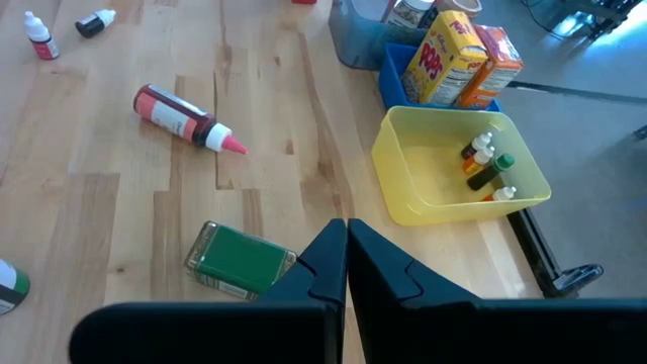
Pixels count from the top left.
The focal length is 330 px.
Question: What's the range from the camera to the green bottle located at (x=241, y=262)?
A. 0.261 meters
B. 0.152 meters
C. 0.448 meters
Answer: A. 0.261 meters

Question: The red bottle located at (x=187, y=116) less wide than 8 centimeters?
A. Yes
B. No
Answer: A. Yes

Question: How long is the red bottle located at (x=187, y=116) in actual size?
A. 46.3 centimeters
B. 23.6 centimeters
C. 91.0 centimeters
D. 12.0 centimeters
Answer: D. 12.0 centimeters

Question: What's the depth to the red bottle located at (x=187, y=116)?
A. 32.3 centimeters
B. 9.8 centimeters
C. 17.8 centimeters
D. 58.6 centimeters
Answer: A. 32.3 centimeters

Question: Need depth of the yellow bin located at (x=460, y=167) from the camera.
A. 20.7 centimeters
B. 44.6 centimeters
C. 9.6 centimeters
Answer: B. 44.6 centimeters

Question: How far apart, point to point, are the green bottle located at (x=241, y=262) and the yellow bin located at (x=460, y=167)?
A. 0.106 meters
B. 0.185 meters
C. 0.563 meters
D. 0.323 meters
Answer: D. 0.323 meters

